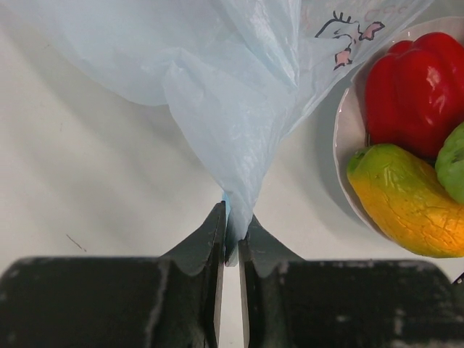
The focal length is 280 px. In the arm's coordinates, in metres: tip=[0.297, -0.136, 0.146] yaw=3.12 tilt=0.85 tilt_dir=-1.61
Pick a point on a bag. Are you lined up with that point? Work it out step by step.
Bag: at (217, 87)
Going straight down, the gripper lands at: (230, 189)
Error right in the picture ≈ -0.006 m
Error up in the picture ≈ 0.064 m
Picture right, in the arm's axes = (cos(yaw), sin(yaw)) = (cos(3.12), sin(3.12)) = (-1.000, 0.022)
Picture up, in the arm's axes = (-sin(yaw), cos(yaw)) = (-0.022, -1.000)
Move = error right · picture right + error up · picture up = -0.006 · (-1.000, 0.022) + 0.064 · (-0.022, -1.000) = (0.005, -0.064) m
Goal = tip + move = (0.297, -0.136) + (0.005, -0.064) = (0.302, -0.200) m
Distance to move = √(0.005² + (-0.064)²) = 0.064 m
Lined up (within 0.02 m)? 0.064 ≥ 0.02, so no
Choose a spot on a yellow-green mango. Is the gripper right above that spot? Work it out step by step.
Yellow-green mango: at (406, 206)
Going straight down, the gripper lands at: (230, 189)
Error right in the picture ≈ 0.124 m
Error up in the picture ≈ -0.006 m
Picture right, in the arm's axes = (cos(yaw), sin(yaw)) = (cos(3.12), sin(3.12)) = (-1.000, 0.022)
Picture up, in the arm's axes = (-sin(yaw), cos(yaw)) = (-0.022, -1.000)
Move = error right · picture right + error up · picture up = 0.124 · (-1.000, 0.022) + (-0.006) · (-0.022, -1.000) = (-0.124, 0.009) m
Goal = tip + move = (0.297, -0.136) + (-0.124, 0.009) = (0.173, -0.127) m
Distance to move = √((-0.124)² + 0.009²) = 0.124 m
Lined up (within 0.02 m)? 0.124 ≥ 0.02, so no
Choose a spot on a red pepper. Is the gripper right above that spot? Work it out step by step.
Red pepper: at (417, 90)
Going straight down, the gripper lands at: (230, 189)
Error right in the picture ≈ 0.127 m
Error up in the picture ≈ 0.074 m
Picture right, in the arm's axes = (cos(yaw), sin(yaw)) = (cos(3.12), sin(3.12)) = (-1.000, 0.022)
Picture up, in the arm's axes = (-sin(yaw), cos(yaw)) = (-0.022, -1.000)
Move = error right · picture right + error up · picture up = 0.127 · (-1.000, 0.022) + 0.074 · (-0.022, -1.000) = (-0.129, -0.071) m
Goal = tip + move = (0.297, -0.136) + (-0.129, -0.071) = (0.168, -0.207) m
Distance to move = √((-0.129)² + (-0.071)²) = 0.147 m
Lined up (within 0.02 m)? 0.147 ≥ 0.02, so no
